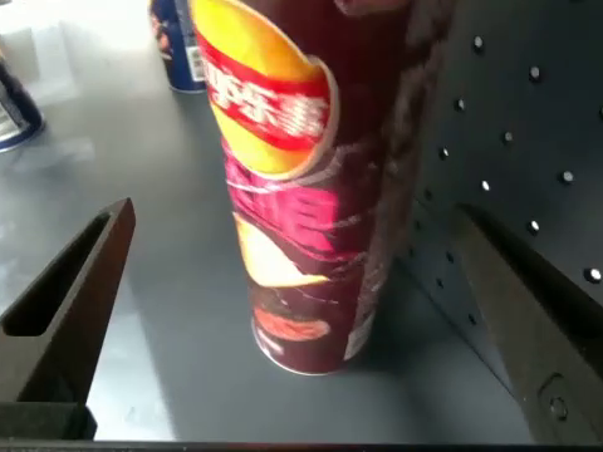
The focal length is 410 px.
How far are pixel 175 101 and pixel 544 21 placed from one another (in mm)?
323

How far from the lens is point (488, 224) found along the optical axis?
11.1 centimetres

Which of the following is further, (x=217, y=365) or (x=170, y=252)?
(x=170, y=252)

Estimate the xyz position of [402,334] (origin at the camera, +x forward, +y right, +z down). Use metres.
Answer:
(0.233, 0.055, 0.060)

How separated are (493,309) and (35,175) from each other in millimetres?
351

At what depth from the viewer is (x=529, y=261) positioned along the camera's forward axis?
9.8cm

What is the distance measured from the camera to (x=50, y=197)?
307mm

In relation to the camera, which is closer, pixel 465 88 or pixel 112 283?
pixel 112 283

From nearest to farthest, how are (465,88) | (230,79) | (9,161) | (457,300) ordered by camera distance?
1. (230,79)
2. (465,88)
3. (457,300)
4. (9,161)

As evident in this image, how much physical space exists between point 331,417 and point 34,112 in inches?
14.01

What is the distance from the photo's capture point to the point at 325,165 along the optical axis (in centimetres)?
10.6

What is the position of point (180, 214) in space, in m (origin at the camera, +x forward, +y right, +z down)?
(0.292, -0.089, -0.009)

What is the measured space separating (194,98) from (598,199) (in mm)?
334

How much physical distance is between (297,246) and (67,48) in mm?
477

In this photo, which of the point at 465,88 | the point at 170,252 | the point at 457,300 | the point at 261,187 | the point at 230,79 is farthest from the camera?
the point at 170,252

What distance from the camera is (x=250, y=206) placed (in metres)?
0.133

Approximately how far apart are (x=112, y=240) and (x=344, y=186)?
0.062m

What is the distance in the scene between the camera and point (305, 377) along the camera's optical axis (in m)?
0.219

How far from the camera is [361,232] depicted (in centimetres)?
12.9

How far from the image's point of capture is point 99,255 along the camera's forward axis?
9.3cm

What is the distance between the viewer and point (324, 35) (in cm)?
8.2

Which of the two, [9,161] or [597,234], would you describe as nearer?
[597,234]

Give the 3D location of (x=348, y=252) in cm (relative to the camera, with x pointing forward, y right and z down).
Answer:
(13.5, 1.5, 0.9)
